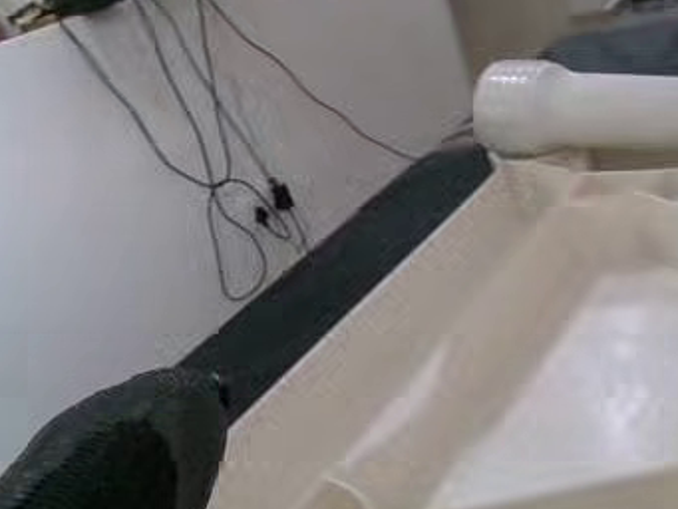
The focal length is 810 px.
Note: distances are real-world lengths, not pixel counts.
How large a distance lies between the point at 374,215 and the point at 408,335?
0.189 metres

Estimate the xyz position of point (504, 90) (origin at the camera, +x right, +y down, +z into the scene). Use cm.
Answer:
(7.2, -7.0, 34.2)

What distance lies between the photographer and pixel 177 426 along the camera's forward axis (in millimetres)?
86

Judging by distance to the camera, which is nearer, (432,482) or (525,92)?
(432,482)

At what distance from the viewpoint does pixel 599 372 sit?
25.3cm

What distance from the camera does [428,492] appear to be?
0.225 m

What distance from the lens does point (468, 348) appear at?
27.3 cm

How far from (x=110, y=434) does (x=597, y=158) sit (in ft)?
0.929

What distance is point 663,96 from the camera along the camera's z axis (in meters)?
0.297

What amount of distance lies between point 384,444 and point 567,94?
167mm

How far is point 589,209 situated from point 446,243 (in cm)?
6.0

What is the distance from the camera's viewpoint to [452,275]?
321mm

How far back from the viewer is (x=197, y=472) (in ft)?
0.299

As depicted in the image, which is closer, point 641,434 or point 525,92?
point 641,434

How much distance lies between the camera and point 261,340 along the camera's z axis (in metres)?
0.383

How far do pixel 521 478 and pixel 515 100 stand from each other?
0.174 m

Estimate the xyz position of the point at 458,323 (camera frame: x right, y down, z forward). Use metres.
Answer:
(0.046, 0.026, 0.298)

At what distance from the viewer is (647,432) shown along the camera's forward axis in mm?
221

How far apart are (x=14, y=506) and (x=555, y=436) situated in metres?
0.192

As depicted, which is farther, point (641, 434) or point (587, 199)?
point (587, 199)

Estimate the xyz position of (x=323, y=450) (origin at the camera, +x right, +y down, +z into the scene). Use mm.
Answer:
(-4, 63, 254)
